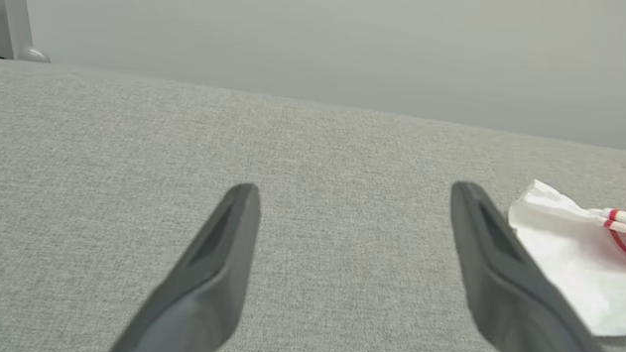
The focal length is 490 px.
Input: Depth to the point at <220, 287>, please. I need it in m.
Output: 0.081 m
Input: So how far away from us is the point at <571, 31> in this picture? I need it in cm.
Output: 60.3 cm
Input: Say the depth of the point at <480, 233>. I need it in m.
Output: 0.088 m
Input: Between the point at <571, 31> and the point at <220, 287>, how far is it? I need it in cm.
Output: 65.9 cm
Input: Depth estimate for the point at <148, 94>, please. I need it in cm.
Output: 39.7 cm
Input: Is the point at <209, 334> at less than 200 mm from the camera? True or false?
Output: true
